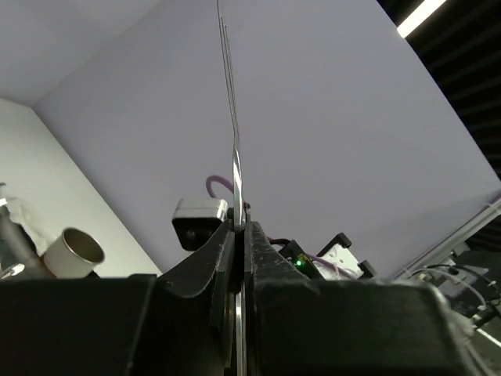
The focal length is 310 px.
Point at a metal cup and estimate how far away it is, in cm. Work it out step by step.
Position in the image: (75, 254)
Opposite edges: (56, 239), (89, 272)
Size in pixels = sqrt((89 - 56)^2 + (272 - 239)^2) = 47 px
True size ≈ 6.9 cm
Depth = focal length * true size / size in pixels = 310 * 6.9 / 47 = 45.5 cm
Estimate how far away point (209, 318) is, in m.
0.06
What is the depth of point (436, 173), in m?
0.87
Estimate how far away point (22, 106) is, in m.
0.80
